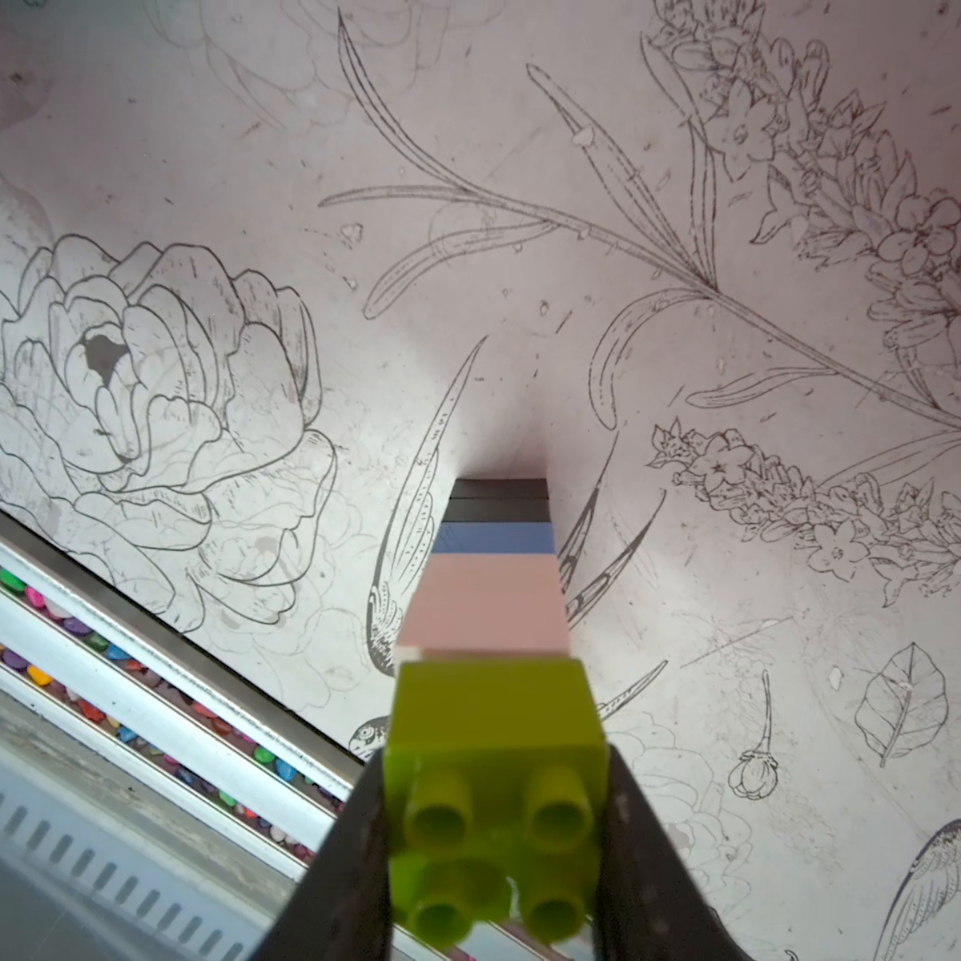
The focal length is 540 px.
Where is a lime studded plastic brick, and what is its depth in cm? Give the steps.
Position in the image: (499, 749)
Edges: (386, 806), (605, 799)
Apparent span = √((605 - 386)² + (806 - 799)²) = 219 px
Physical span ≈ 2.9 cm
Depth = focal length · physical span / apparent span = 540 · 2.9 / 219 = 7.2 cm
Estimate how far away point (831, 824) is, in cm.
21.7
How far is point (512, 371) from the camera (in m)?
0.177
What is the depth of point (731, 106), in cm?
15.4
